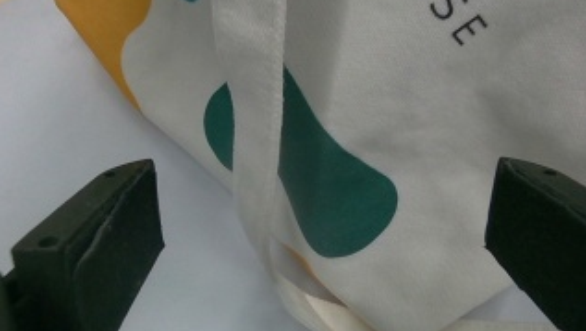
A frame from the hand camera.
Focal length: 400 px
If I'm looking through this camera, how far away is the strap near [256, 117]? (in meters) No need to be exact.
Around 0.11 m
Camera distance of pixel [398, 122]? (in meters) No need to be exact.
Around 0.14 m
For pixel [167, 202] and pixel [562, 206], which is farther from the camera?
Pixel [167, 202]
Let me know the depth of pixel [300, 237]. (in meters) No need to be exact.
Around 0.19 m
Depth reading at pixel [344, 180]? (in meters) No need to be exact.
Around 0.16 m
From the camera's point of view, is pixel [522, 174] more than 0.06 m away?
Yes
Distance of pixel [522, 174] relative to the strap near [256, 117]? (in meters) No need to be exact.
Around 0.06 m
